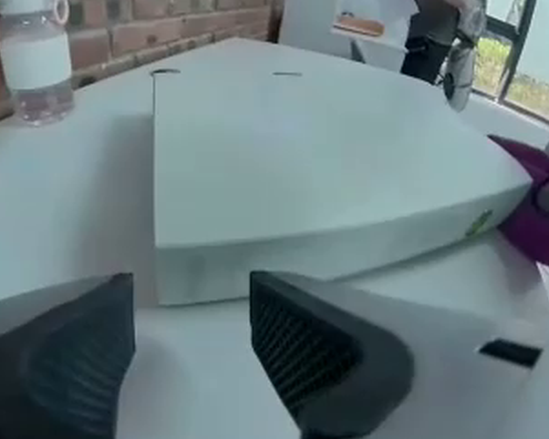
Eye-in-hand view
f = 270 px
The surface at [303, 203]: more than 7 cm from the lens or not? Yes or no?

Yes

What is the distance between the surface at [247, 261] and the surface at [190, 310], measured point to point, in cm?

5.0 cm

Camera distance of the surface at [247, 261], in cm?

13.4 cm

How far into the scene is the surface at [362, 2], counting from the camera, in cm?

179.5 cm

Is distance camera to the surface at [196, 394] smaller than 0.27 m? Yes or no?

Yes

